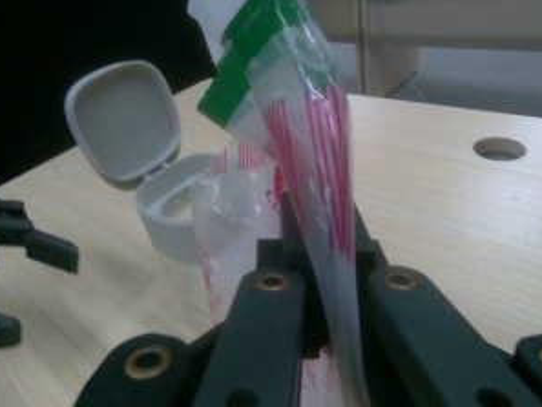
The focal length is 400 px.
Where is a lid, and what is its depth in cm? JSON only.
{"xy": [121, 108], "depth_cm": 27.0}
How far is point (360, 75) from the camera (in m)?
1.882
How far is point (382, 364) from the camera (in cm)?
6.8
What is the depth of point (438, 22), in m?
1.594
